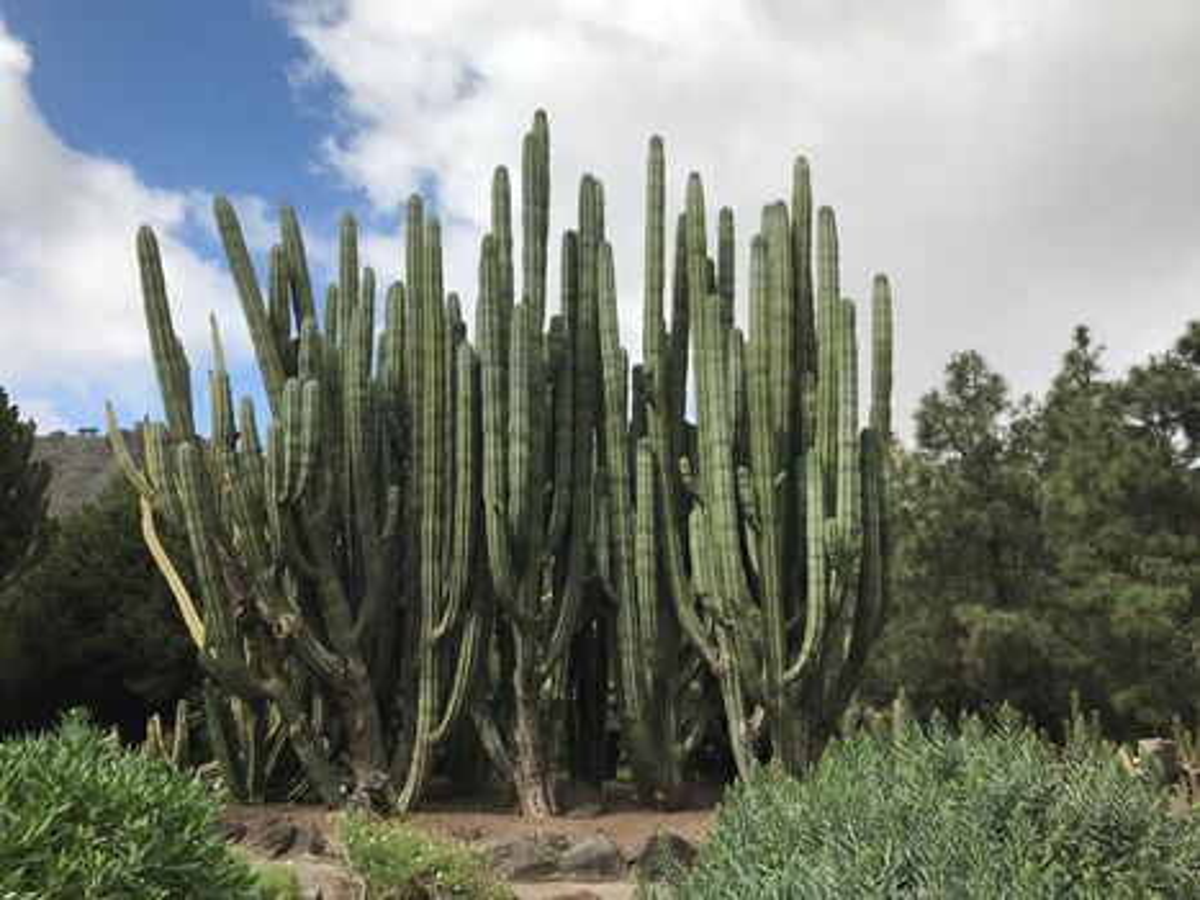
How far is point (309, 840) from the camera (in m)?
8.96
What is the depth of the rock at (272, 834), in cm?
886.3
